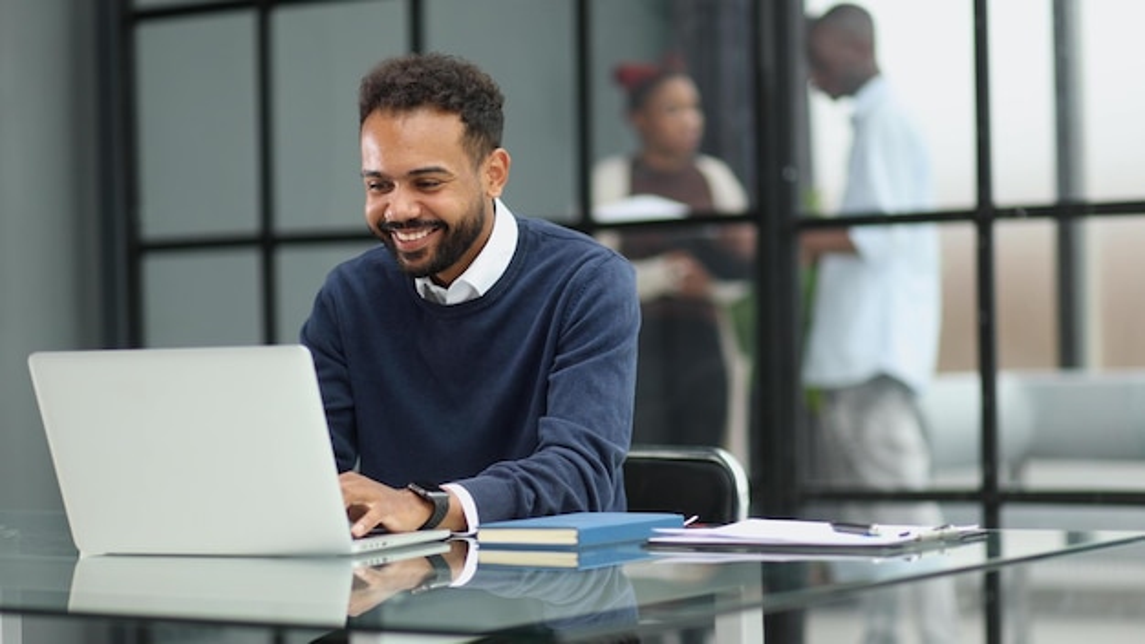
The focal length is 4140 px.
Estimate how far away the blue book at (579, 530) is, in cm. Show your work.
Opposite edges: (478, 528), (683, 526)
Real size: about 20.6 cm
Size in the image = sqrt((683 - 478)^2 + (528 - 526)^2) = 205 px
Distance = focal length * real size / size in the image = 4140 * 20.6 / 205 = 416.0 cm
